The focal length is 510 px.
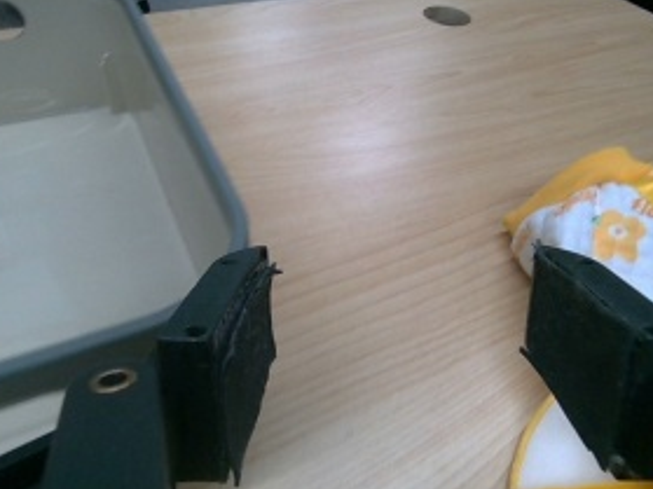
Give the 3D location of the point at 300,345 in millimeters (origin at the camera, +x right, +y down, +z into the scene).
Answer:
(-12, 47, 235)

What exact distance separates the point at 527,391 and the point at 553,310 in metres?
0.153

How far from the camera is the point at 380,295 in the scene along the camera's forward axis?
10.17 inches

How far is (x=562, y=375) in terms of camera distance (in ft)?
0.282

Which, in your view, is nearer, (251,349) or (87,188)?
(251,349)

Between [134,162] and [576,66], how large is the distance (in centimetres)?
39.2

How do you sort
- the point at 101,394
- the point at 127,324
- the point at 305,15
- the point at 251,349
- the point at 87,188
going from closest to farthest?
the point at 101,394 → the point at 251,349 → the point at 127,324 → the point at 87,188 → the point at 305,15

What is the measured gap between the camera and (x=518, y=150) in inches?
14.03

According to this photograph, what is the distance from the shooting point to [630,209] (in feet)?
0.799

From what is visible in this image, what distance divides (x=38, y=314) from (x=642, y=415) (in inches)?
9.71

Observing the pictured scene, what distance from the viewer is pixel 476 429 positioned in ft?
0.691

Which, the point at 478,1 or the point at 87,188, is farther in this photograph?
the point at 478,1

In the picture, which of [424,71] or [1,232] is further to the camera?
[424,71]

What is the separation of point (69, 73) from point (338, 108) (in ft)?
0.587

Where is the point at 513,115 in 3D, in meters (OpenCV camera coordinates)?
(0.146, -0.100, 0.390)

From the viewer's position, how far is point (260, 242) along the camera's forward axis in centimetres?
28.0

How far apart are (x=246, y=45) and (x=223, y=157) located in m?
0.160

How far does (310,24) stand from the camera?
48.1cm

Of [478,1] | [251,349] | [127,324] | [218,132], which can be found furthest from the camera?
[478,1]

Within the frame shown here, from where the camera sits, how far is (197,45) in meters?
0.434

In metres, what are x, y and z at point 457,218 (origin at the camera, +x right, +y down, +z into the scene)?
(0.079, -0.015, 0.302)

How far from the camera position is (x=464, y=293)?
26.2 cm

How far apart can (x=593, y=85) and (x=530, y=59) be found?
0.201ft
